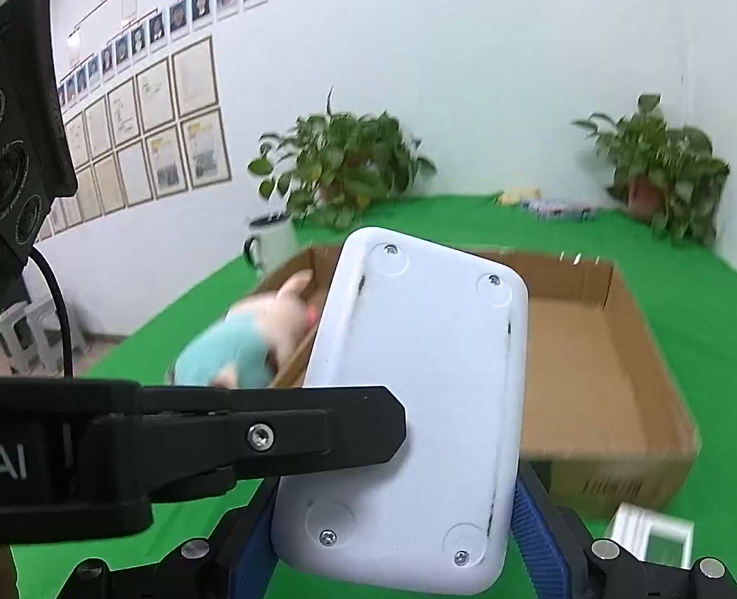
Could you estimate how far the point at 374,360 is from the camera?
10.8 cm

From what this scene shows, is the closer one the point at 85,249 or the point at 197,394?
the point at 197,394

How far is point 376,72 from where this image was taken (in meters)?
1.305

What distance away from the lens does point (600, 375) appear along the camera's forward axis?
35.1 cm

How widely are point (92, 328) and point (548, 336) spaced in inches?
144.31

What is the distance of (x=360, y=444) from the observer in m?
0.086

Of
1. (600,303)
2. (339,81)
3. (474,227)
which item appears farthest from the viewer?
(339,81)

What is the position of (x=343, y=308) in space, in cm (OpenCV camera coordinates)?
(-0.7, 0.2, 11.5)

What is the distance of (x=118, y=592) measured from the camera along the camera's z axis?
0.056 m

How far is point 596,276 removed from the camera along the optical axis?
46.0 cm

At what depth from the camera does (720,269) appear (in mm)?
607

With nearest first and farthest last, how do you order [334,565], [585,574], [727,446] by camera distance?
1. [585,574]
2. [334,565]
3. [727,446]

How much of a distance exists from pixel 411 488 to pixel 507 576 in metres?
0.180

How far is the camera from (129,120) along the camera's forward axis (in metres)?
1.914

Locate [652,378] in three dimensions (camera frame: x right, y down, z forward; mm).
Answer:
(252, 61, 280)

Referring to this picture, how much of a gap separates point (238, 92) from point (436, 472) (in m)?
1.898

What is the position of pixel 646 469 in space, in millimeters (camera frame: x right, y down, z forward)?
(186, 106, 196)

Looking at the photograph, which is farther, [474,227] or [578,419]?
[474,227]

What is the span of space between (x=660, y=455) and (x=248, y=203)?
6.293ft

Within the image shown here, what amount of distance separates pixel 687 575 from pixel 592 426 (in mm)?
273

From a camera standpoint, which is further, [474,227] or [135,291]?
[135,291]

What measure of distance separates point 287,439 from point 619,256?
0.809 metres

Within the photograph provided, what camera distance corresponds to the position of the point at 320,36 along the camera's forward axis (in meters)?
1.315
